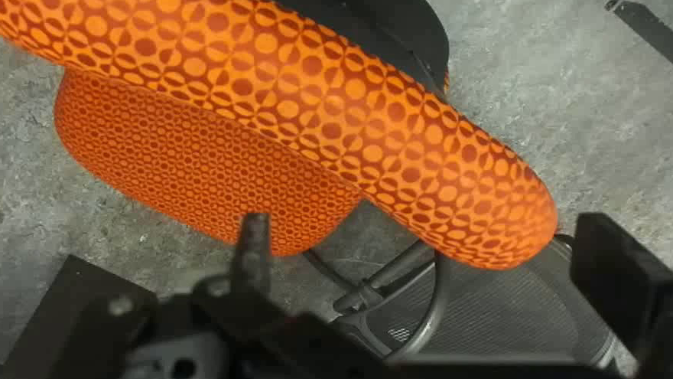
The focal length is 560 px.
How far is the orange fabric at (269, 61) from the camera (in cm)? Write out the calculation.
Real span ≈ 7.8 cm
Edges: (239, 124), (294, 11)
Span in the image = √((294 − 239)² + (124 − 11)²) = 126 px
Distance = focal length × real span ÷ span in the image = 560 × 7.8 ÷ 126 = 34.7 cm
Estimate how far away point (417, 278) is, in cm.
116.3
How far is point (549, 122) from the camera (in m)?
1.356
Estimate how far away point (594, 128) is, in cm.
135.7
